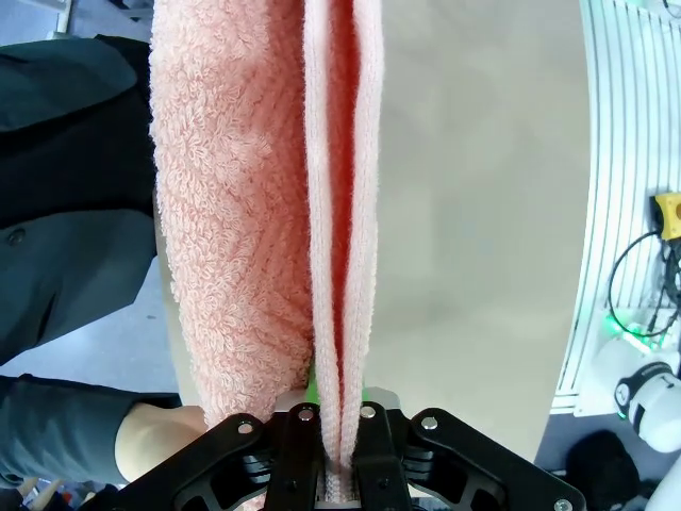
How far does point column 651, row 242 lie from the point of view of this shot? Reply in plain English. Seen from the camera, point column 651, row 242 lies at a depth of 566 mm.
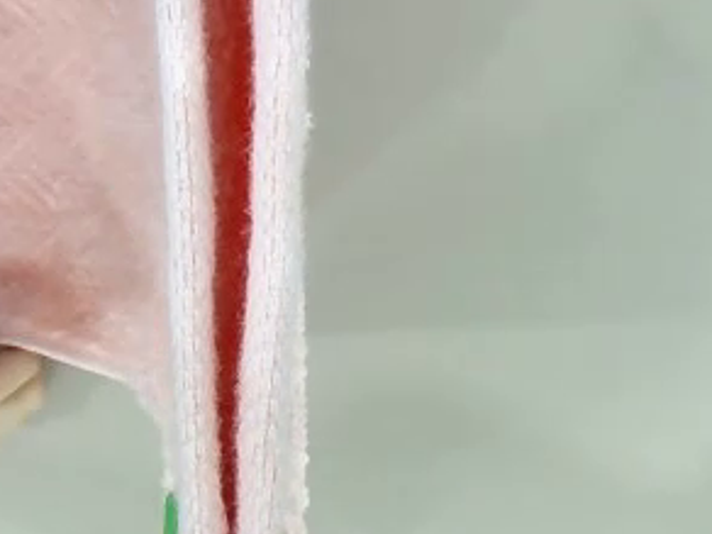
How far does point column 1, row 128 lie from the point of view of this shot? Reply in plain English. Seen from the camera, point column 1, row 128 lies at a depth of 436 mm.
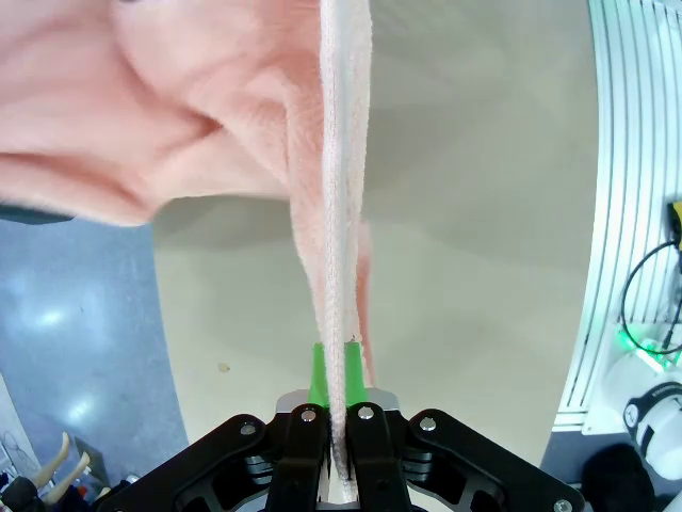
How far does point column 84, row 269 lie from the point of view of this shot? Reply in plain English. Seen from the camera, point column 84, row 269 lies at a depth of 1698 mm.
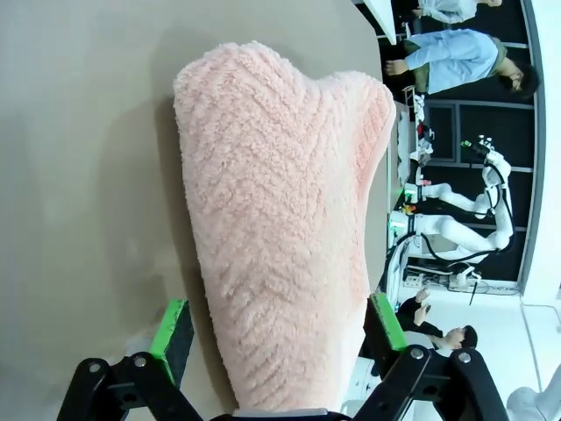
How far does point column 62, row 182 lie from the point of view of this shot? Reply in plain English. Seen from the camera, point column 62, row 182 lies at a depth of 100 mm.
